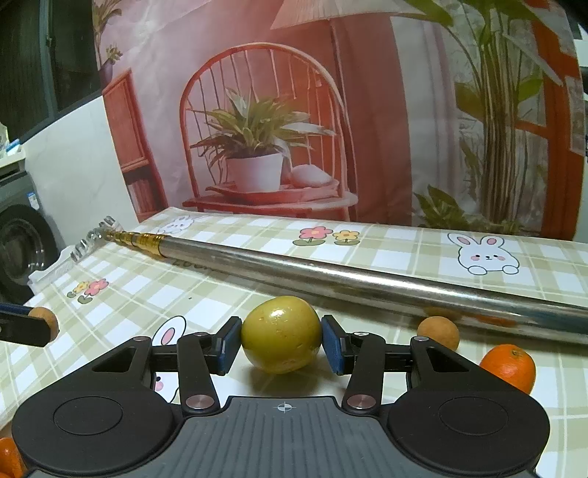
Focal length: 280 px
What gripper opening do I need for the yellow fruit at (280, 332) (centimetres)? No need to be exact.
4
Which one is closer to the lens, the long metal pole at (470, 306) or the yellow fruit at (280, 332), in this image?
yellow fruit
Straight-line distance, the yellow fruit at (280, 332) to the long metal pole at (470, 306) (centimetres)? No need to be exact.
14
